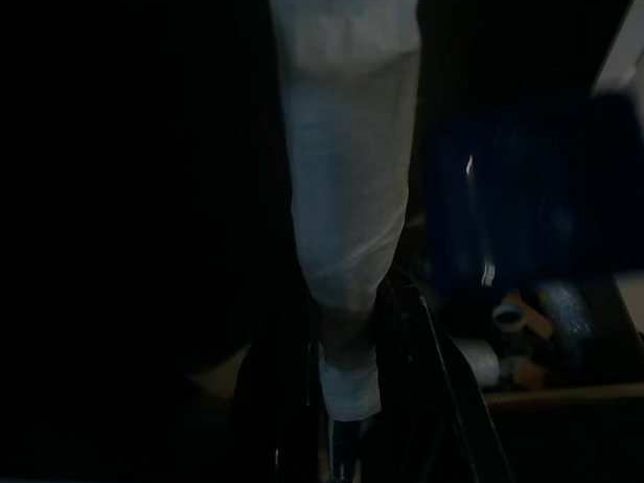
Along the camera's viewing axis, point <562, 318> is 28 in out.
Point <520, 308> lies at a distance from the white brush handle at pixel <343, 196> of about 29 in.
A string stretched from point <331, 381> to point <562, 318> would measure 29 in.
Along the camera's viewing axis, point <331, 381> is 4 in out.
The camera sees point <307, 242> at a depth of 3 in.
